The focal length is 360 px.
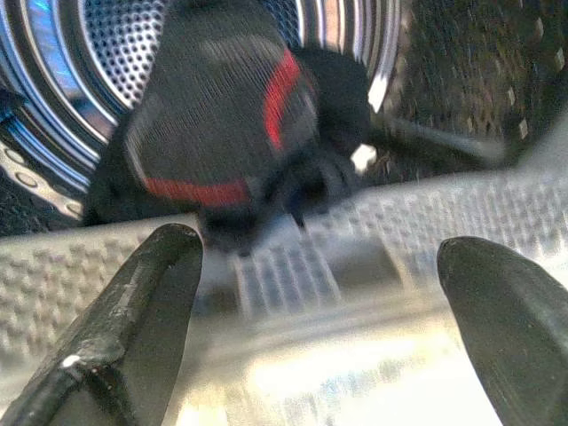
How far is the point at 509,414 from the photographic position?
7.1 cm

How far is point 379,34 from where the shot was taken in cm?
58.7

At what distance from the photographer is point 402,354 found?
122mm

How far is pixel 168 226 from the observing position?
0.097 m

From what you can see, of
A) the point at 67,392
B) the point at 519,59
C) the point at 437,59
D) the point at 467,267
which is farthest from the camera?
the point at 437,59

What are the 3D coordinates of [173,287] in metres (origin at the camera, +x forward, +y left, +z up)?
(0.075, 0.023, -0.015)

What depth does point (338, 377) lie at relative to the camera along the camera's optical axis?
0.116 m

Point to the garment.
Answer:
(231, 124)

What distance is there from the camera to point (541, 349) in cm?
6.3

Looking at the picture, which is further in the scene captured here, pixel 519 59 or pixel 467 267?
pixel 519 59

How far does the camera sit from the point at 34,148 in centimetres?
50.5

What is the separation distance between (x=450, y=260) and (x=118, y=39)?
0.622 metres

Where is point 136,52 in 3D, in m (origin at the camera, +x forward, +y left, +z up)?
(0.575, 0.242, 0.256)

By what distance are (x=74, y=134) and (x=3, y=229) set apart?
0.171m

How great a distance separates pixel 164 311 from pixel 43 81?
1.936 ft

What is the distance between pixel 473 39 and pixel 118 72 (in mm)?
512

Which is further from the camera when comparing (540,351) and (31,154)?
(31,154)

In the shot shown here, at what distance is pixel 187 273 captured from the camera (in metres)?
0.084
